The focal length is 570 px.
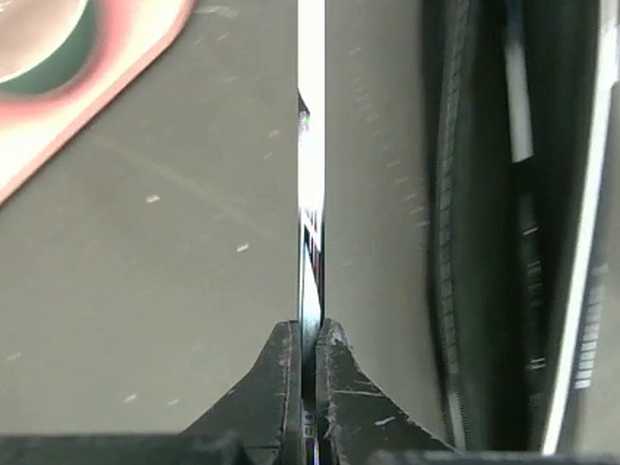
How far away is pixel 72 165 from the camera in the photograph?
49.4 cm

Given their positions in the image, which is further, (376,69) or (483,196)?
(376,69)

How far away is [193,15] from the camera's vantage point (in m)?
0.52

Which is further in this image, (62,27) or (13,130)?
(13,130)

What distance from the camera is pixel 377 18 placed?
0.50m

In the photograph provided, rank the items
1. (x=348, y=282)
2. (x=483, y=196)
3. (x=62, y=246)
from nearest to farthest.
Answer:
(x=483, y=196), (x=348, y=282), (x=62, y=246)

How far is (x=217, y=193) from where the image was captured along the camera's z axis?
470 millimetres

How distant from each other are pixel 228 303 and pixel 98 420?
134mm

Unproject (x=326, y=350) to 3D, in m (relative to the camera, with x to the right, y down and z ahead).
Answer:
(0.004, 0.025, 0.121)

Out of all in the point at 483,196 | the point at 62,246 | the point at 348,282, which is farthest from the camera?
the point at 62,246

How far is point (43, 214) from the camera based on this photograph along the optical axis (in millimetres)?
485

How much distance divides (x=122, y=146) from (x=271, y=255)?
0.17m

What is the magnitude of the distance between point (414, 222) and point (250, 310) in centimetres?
14.3

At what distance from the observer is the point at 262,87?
0.49 m

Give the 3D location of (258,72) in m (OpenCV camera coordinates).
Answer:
(-0.045, -0.137, 0.497)

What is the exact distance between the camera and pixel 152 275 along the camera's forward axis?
457 millimetres

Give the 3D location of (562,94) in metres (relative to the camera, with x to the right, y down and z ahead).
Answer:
(0.136, -0.074, 0.311)

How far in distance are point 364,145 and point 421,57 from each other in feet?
0.30

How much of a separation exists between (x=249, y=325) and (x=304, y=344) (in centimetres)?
31.6

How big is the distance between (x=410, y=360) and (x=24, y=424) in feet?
0.99

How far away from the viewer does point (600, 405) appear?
15.25 inches

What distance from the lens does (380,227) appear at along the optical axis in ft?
1.46

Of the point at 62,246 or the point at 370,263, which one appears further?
the point at 62,246
